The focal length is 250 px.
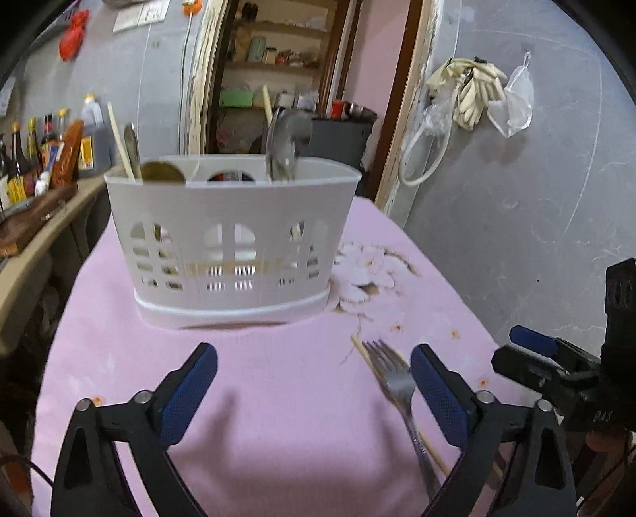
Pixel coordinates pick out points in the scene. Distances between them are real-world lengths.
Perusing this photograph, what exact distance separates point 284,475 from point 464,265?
814mm

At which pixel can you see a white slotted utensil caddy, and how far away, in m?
(235, 239), 0.150 m

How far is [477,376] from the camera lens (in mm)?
185

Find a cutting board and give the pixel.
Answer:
(32, 223)

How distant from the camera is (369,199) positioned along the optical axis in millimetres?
997

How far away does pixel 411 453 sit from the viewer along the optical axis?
0.129 meters

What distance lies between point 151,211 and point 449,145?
924mm

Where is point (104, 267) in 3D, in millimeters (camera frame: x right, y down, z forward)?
(-241, -12, 205)

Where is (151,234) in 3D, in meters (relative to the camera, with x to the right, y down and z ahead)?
(-0.103, -0.027, 0.129)

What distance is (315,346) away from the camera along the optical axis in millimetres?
197

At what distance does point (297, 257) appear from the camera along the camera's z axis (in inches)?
6.88

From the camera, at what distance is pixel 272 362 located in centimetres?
17.8

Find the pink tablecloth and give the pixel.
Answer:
(278,418)

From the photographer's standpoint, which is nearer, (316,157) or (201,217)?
(201,217)

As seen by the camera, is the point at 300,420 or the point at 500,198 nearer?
the point at 300,420

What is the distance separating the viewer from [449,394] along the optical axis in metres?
0.070

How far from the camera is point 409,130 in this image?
728 millimetres

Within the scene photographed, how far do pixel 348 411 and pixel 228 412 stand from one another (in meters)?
0.083

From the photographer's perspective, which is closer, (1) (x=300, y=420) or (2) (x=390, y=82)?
(1) (x=300, y=420)

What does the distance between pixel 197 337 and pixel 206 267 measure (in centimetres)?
6.6

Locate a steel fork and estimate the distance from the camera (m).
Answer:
[394, 382], 0.167 m
